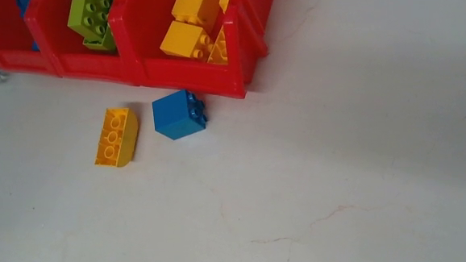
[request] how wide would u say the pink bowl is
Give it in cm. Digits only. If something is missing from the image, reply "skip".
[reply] skip
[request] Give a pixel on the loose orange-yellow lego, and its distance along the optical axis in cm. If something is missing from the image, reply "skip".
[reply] (116, 136), 33.0cm
